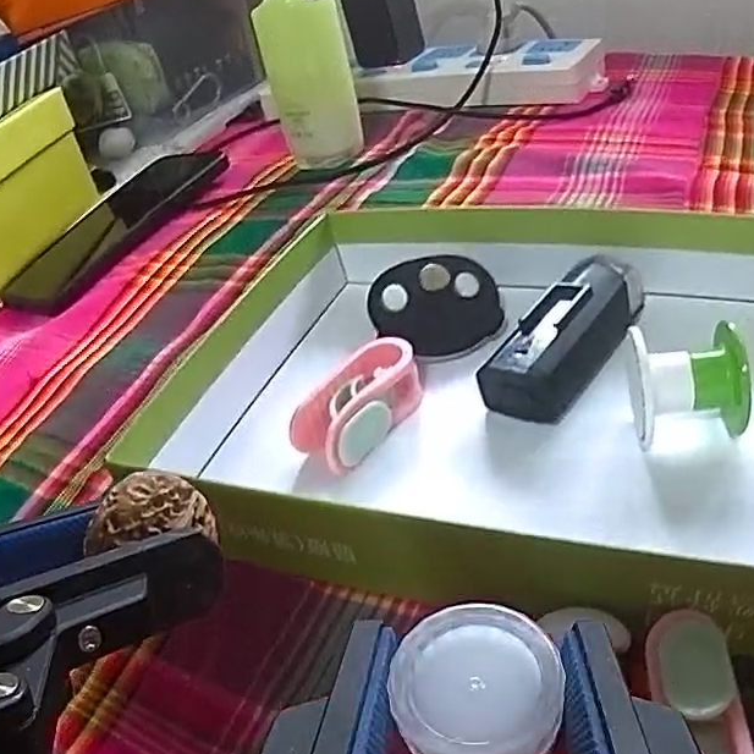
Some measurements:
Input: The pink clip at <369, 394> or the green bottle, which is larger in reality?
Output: green bottle
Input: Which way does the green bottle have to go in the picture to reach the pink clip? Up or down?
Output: down
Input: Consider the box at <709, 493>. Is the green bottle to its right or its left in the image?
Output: left
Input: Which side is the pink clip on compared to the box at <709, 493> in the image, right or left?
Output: left
